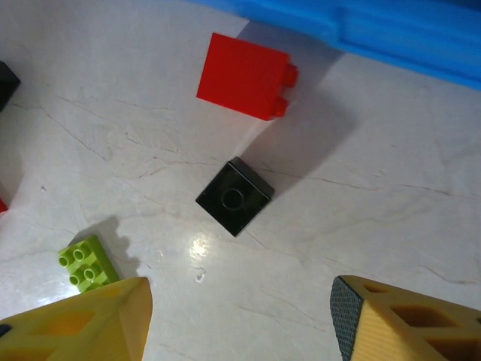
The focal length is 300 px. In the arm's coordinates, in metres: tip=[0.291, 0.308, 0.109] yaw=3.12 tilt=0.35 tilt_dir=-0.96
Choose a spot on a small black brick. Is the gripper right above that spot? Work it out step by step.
Small black brick: at (234, 197)
Where the gripper would land: (272, 211)
Error right in the picture: about -0.019 m
Error up in the picture: about 0.013 m
Picture right, in the arm's axes = (cos(yaw), sin(yaw)) = (cos(3.12), sin(3.12)) = (-1.000, 0.022)
Picture up, in the arm's axes = (-sin(yaw), cos(yaw)) = (-0.022, -1.000)
Move = error right * picture right + error up * picture up = -0.019 * (-1.000, 0.022) + 0.013 * (-0.022, -1.000) = (0.019, -0.013) m
Goal = tip + move = (0.291, 0.308) + (0.019, -0.013) = (0.310, 0.295) m
Distance to move = sqrt(0.019^2 + (-0.013)^2) = 0.023 m
Lined up (within 0.02 m)? 0.023 >= 0.02, so no
